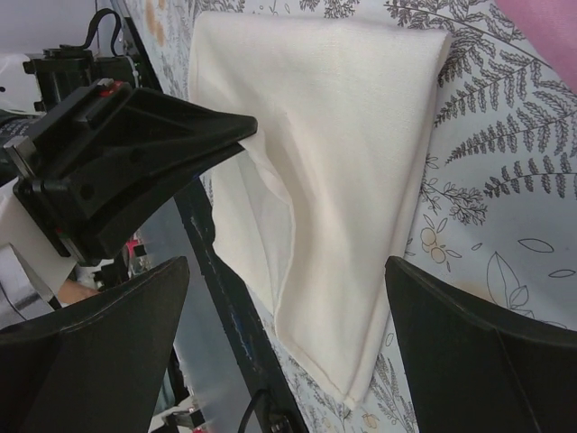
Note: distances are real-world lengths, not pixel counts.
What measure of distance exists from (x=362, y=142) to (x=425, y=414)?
130 mm

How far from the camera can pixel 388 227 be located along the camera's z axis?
0.188 meters

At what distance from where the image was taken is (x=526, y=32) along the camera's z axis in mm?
119

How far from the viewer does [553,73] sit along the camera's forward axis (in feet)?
0.405

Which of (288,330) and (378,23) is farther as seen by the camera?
(288,330)

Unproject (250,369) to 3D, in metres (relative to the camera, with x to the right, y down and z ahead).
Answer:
(-0.049, 0.188, 0.445)

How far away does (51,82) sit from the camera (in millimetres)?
439

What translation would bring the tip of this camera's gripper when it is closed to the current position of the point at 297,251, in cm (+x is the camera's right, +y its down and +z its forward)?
(0.8, 0.4, 11.4)

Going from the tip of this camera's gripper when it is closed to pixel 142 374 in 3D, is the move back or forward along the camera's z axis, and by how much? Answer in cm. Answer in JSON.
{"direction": "back", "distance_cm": 4.6}

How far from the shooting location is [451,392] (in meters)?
0.089

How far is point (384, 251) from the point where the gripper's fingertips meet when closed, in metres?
0.071

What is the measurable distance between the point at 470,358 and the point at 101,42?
793 millimetres

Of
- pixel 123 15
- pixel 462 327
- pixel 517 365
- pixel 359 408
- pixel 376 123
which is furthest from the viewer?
pixel 123 15

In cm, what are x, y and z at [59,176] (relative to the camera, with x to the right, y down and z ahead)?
(-10.3, -2.0, 15.7)

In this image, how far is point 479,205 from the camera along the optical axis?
0.156 m

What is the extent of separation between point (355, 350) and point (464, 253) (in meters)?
0.106

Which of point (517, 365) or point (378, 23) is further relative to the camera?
point (378, 23)

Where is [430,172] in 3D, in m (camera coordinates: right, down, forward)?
(0.069, -0.023, 0.172)

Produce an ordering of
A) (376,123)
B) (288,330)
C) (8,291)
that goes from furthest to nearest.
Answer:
1. (288,330)
2. (376,123)
3. (8,291)

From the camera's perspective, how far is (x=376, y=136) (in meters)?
0.178

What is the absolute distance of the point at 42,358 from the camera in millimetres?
62

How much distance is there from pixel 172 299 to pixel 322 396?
23.1 centimetres

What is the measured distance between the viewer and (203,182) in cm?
43.2

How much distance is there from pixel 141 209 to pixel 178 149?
4.0cm

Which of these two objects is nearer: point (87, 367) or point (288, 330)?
point (87, 367)

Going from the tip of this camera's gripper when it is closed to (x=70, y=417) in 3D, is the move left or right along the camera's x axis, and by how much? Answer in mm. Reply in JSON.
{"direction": "left", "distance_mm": 43}

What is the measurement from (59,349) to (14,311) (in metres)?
0.091
